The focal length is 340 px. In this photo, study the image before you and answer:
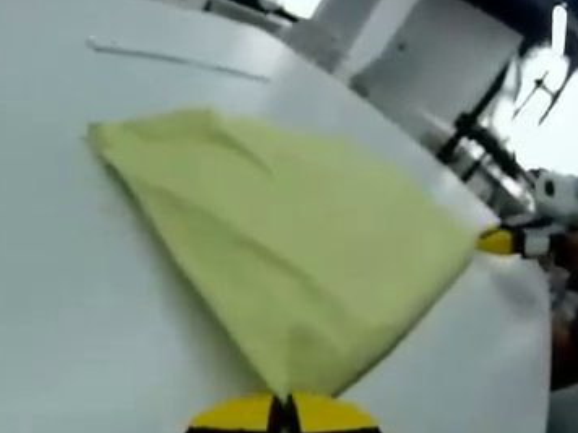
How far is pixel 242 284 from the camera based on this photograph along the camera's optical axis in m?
0.154

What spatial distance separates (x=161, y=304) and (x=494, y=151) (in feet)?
3.243

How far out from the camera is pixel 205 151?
226 millimetres

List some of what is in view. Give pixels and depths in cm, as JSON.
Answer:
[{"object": "yellow garment", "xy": [283, 232], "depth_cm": 19.6}]

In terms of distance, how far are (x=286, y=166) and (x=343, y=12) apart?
446.0 centimetres

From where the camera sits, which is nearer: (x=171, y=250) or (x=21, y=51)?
(x=171, y=250)

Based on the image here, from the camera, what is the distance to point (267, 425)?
0.285ft

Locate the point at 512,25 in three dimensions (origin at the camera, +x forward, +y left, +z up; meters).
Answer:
(3.408, -3.006, 2.671)

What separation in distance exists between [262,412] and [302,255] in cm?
10.5

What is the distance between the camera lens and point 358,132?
534 millimetres

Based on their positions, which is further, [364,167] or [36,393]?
[364,167]

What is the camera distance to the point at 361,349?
161mm

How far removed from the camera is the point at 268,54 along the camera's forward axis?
73.9 centimetres

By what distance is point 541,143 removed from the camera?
10.861ft

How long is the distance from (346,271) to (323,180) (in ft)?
0.345

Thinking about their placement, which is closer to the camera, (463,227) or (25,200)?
(25,200)

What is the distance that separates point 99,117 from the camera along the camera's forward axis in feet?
0.701

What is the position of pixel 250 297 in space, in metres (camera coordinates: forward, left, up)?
(0.150, 0.017, -0.036)
